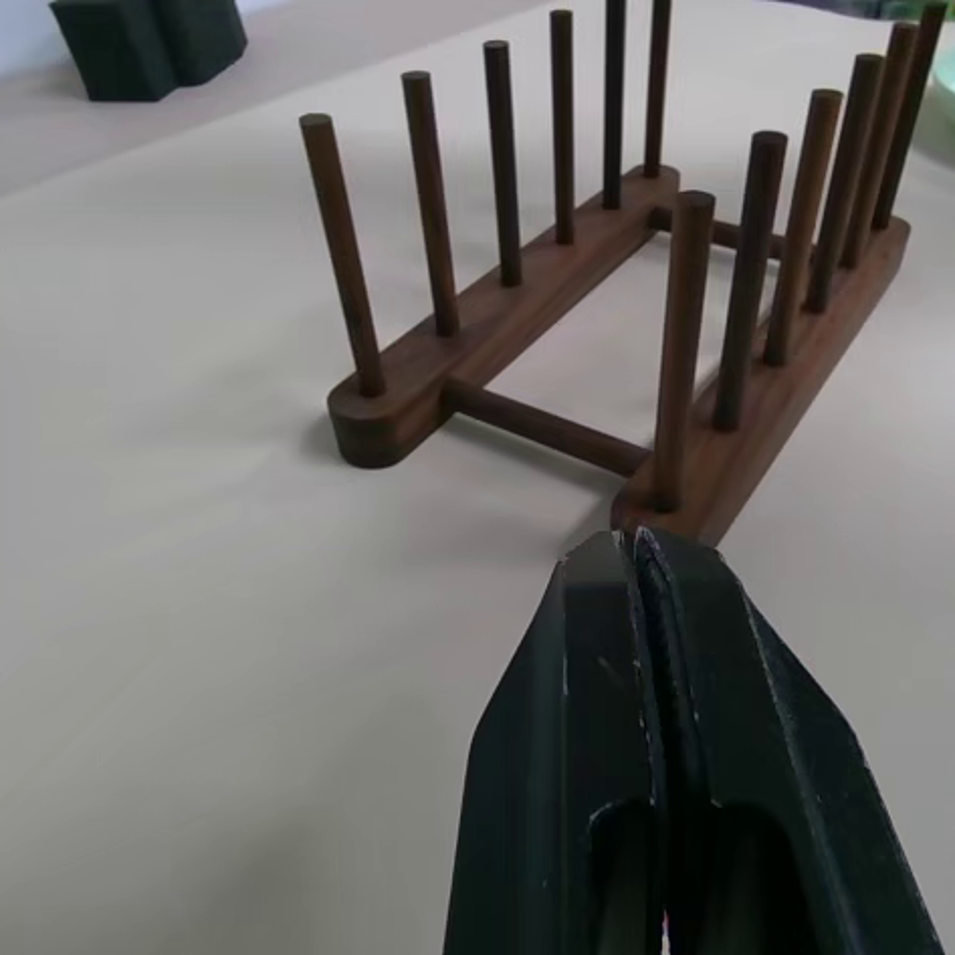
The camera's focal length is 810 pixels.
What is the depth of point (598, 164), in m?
0.396
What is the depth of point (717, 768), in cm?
6.0
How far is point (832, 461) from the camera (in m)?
0.235
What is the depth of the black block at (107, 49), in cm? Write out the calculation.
True size ≈ 5.3 cm
Opposite edges: (75, 61), (159, 32)
Size in the image = √((159 - 75)² + (61 - 32)²) = 89 px
Distance = focal length × true size / size in the image = 810 × 5.3 / 89 = 48.2 cm
